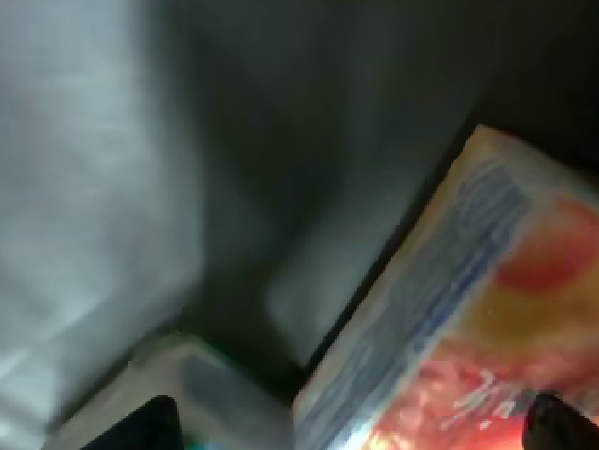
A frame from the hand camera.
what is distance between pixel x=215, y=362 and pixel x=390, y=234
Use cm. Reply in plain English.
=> The vector from pixel x=215, y=362 to pixel x=390, y=234 has a length of 4.3 centimeters.
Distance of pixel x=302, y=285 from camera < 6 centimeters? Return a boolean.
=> False
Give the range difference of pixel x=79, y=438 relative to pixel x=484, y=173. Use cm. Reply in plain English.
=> The depth of pixel x=79, y=438 exceeds that of pixel x=484, y=173 by 3.6 centimeters.
